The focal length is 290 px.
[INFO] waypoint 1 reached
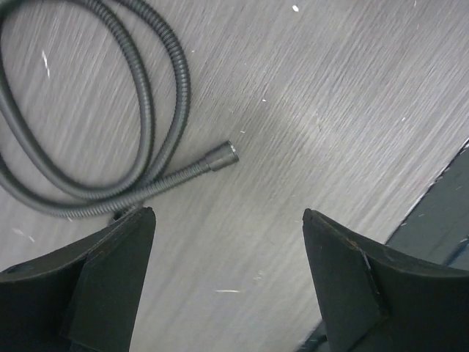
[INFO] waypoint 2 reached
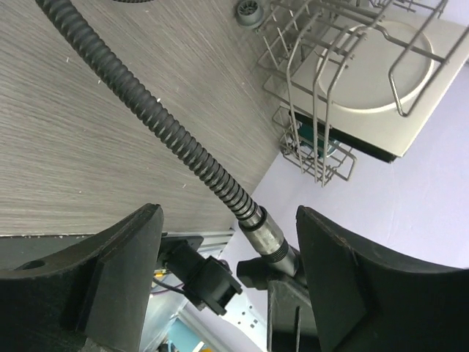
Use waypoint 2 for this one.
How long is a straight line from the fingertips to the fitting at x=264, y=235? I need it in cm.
around 3.3 centimeters
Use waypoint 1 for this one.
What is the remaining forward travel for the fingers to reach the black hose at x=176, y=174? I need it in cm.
around 9.0 centimeters
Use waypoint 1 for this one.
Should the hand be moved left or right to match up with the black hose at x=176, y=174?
left
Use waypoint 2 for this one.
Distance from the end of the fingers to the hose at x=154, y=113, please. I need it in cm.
around 6.1 centimeters
